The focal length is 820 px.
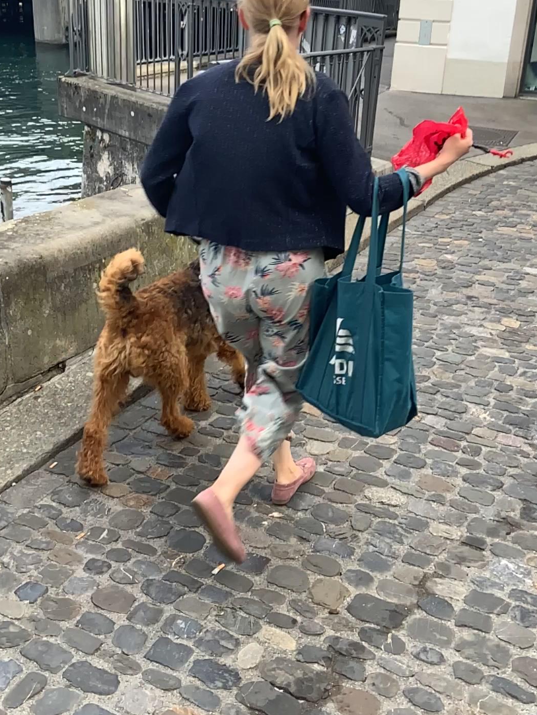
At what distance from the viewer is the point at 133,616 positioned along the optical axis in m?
2.10

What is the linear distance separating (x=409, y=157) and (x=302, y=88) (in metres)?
0.32

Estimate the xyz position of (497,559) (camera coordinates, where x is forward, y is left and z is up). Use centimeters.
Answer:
(229, -65, -57)

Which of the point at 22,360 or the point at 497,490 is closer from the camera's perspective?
the point at 497,490

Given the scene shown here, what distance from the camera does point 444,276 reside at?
4510 mm

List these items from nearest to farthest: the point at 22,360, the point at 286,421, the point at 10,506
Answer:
1. the point at 10,506
2. the point at 286,421
3. the point at 22,360

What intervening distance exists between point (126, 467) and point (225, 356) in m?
0.65

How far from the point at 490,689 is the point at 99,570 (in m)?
1.07

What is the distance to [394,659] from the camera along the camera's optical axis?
1.96m

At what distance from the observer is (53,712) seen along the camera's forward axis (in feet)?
6.01

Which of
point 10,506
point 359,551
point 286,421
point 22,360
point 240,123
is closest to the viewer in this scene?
point 240,123

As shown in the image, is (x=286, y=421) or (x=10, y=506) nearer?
(x=10, y=506)

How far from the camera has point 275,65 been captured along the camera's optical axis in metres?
1.86

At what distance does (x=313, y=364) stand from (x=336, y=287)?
0.23m

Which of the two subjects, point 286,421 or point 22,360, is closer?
point 286,421

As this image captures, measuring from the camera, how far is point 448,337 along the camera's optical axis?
3737 mm

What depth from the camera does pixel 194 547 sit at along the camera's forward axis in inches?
93.7

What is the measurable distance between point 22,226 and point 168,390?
950 mm

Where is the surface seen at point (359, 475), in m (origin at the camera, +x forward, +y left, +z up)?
(2.67, -0.30, -0.39)

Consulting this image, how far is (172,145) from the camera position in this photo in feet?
6.51

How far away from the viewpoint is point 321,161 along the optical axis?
1.95 meters

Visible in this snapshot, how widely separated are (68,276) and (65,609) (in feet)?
4.93

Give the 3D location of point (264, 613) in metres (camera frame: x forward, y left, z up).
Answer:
(2.12, 0.01, -0.66)
